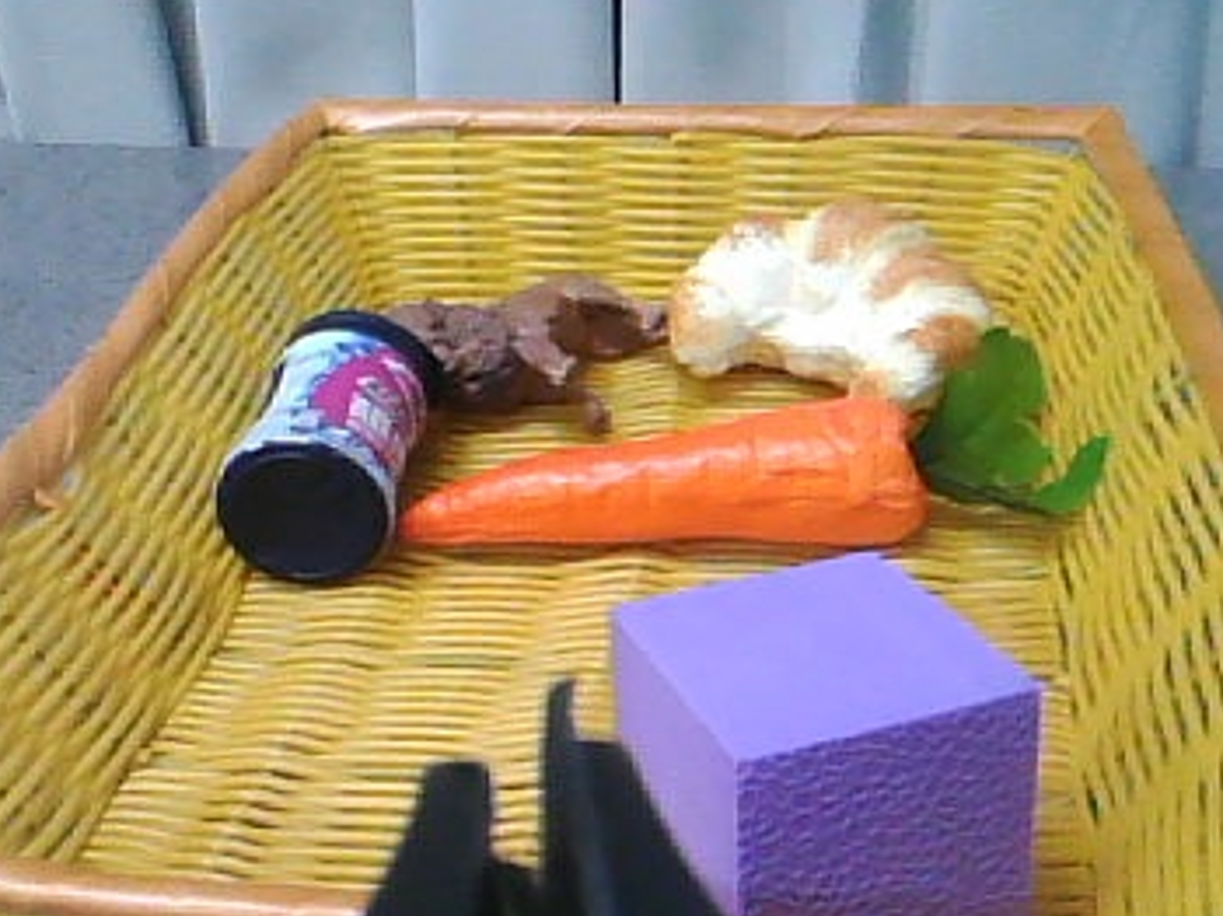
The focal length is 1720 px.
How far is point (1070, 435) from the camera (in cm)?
47.9
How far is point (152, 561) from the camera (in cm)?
44.1
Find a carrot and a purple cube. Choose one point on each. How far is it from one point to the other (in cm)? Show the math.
Carrot: pixel (808, 470), depth ≈ 45.1 cm
Purple cube: pixel (833, 742), depth ≈ 29.2 cm
Gap across the image ≈ 4.8 cm
Depth gap = 45.1 - 29.2 = 15.9 cm
Straight-line distance = sqrt(gap across the image^2 + depth gap^2) = sqrt(4.8^2 + 15.9^2) = 16.6 cm
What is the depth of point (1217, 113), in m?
0.70
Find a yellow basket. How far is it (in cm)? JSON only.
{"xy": [103, 767], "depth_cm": 38.9}
